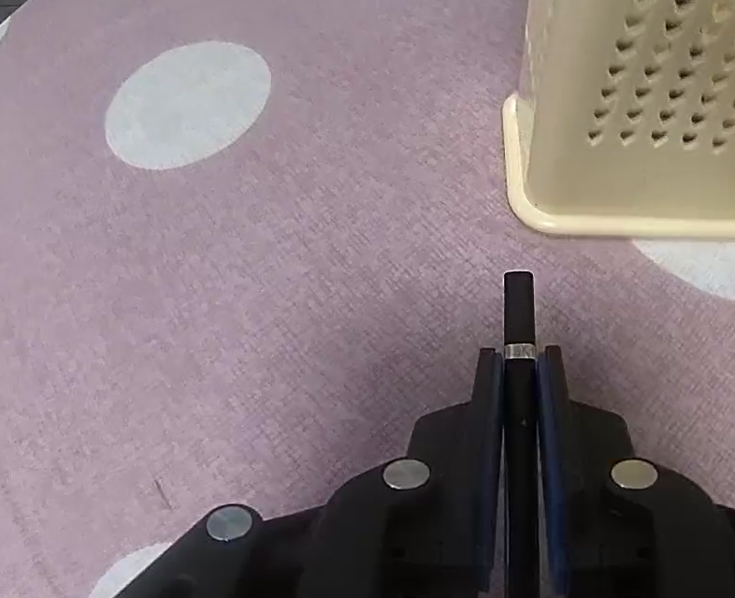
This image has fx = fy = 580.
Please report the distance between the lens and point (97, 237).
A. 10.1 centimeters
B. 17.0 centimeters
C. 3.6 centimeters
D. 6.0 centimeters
B.

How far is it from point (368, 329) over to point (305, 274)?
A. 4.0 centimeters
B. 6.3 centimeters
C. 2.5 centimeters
C.

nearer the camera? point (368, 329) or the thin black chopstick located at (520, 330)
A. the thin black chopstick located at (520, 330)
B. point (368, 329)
A.

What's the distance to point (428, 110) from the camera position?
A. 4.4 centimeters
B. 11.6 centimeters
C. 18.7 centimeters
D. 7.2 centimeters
C.

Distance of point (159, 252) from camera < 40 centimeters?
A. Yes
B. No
A.

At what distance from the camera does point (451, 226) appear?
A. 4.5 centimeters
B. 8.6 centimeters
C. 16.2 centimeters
C.

